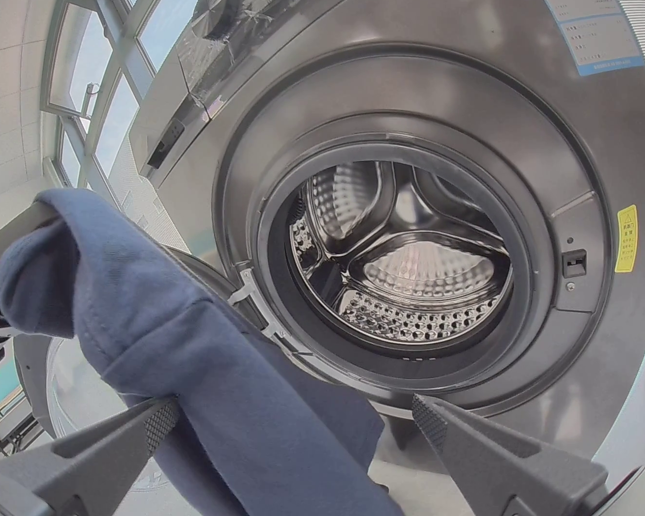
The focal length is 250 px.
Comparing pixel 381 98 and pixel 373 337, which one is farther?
pixel 373 337

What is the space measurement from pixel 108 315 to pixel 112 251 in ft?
0.073

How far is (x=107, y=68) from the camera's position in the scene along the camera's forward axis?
1174 mm

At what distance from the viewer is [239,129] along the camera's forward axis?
0.240m

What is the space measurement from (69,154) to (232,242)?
369.5cm

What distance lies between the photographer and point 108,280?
6.3cm

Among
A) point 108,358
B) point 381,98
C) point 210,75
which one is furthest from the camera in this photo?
point 210,75

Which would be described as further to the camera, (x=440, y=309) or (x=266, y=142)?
(x=440, y=309)

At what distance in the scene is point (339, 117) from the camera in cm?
20.1

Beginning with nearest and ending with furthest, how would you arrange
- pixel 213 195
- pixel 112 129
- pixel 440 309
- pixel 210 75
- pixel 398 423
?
pixel 210 75
pixel 213 195
pixel 398 423
pixel 440 309
pixel 112 129

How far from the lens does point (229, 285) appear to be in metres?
0.352

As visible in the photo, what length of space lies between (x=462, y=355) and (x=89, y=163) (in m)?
3.217

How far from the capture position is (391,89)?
0.171m

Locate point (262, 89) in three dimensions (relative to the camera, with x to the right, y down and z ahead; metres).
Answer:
(-0.051, -0.157, 0.204)

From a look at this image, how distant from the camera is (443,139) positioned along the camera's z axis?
0.571ft

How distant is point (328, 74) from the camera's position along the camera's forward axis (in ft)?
0.593

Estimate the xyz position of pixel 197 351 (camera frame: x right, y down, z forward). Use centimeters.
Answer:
(-4.2, 3.2, 7.6)

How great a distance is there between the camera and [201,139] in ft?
0.863

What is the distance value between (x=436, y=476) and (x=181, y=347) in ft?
1.975

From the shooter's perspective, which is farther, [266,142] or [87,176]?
[87,176]

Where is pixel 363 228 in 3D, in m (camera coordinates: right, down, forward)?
(0.092, -0.066, 0.569)

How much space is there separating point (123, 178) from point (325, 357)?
7.988 ft

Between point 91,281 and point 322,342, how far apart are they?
34.6cm
